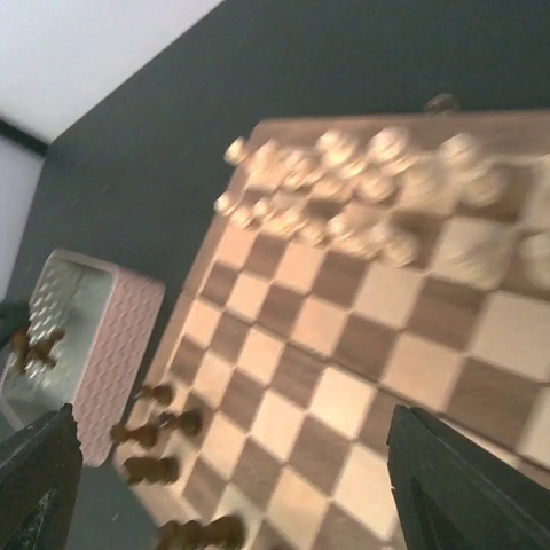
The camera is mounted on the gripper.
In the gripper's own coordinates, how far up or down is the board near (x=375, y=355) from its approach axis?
down by 5.8 cm
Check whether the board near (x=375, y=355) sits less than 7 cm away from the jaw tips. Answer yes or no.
no
